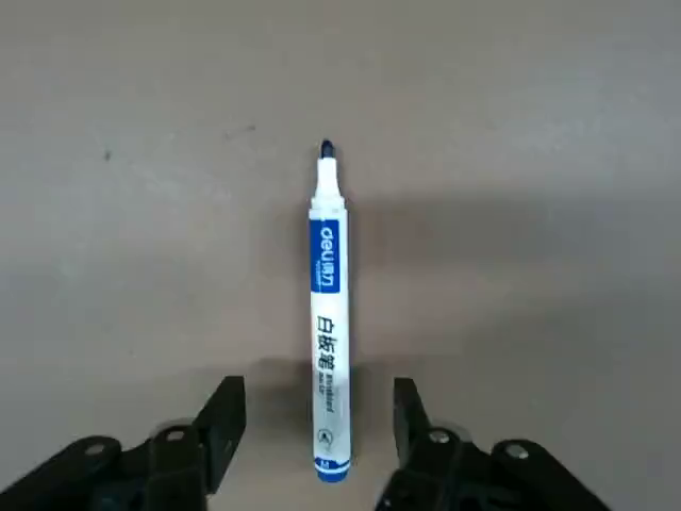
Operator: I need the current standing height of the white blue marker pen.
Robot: about 16 mm
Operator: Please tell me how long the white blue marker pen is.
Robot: about 136 mm
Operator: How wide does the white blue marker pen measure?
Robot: about 14 mm
